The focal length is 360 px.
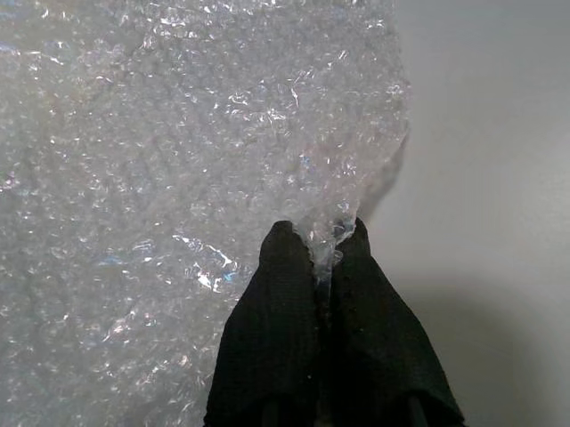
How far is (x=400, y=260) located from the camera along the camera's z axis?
0.099m

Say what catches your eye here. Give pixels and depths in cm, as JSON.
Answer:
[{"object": "bubble wrap", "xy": [178, 132], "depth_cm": 13.0}]

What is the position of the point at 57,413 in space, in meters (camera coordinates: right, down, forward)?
(-0.063, 0.057, 0.100)

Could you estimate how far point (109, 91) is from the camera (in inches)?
5.53

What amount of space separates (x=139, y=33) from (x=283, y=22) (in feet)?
0.204

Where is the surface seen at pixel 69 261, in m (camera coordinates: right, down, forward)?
(-0.071, 0.017, 0.119)

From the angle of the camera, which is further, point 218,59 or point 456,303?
point 218,59

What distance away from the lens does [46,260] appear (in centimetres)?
12.0

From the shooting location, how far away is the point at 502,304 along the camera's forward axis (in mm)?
96

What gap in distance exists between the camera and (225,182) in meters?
0.125

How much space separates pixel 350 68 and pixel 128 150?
0.086 meters

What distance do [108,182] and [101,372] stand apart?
66 mm

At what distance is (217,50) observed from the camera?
135mm

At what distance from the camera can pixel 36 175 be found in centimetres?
13.2

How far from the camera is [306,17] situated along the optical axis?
0.127 metres

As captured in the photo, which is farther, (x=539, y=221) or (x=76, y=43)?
(x=76, y=43)

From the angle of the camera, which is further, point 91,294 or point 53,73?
point 53,73

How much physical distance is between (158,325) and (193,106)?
0.076 m
